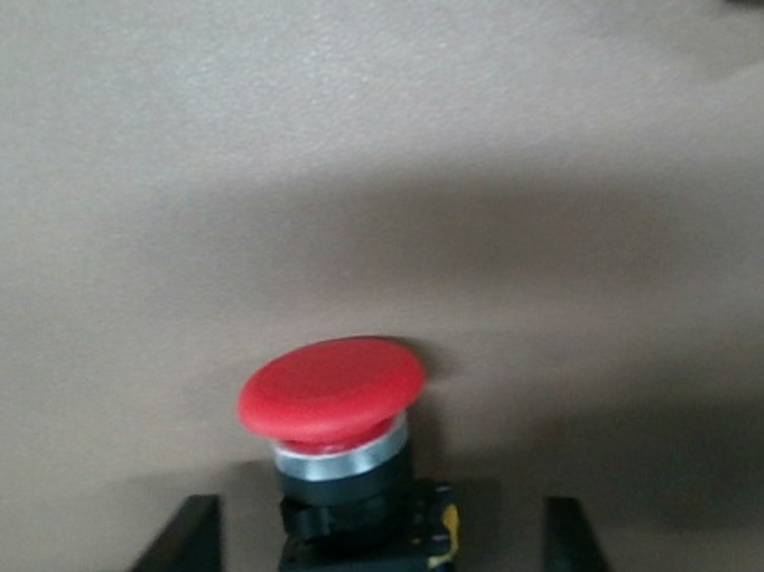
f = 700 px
How much do the fingers need to go left or right to get in line with the red-capped button (mm)? Count right as positive. -9
How far does the red-capped button lie from the point of view of this shot (mm)? 141
Using the camera on my hand, how far up or down is the red-capped button from where I point (mm)? Use signs: + is up. 38
